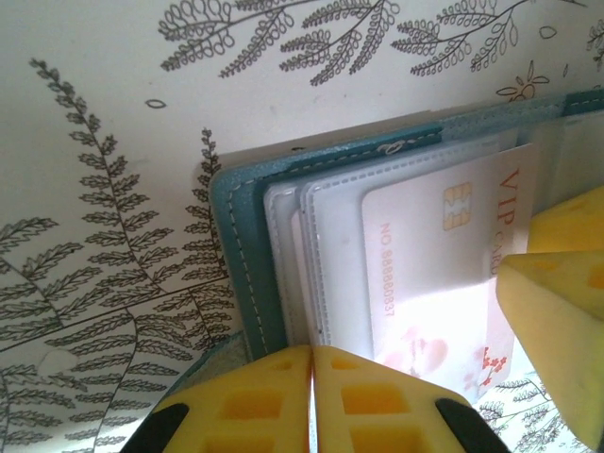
The estimated depth of the card @ [444, 256] from the camera is 9.7 centimetres.
The estimated depth of the surface at [155, 38] from the camera is 6.4 centimetres.
The estimated depth of the surface at [569, 175] from the camera is 11.1 centimetres.
The estimated depth of the surface at [37, 379] from the camera is 7.6 centimetres.
The estimated depth of the surface at [103, 59] from the camera is 6.2 centimetres.
The estimated depth of the surface at [23, 356] from the camera is 7.3 centimetres.
The scene depth at the surface at [25, 193] is 6.4 centimetres.
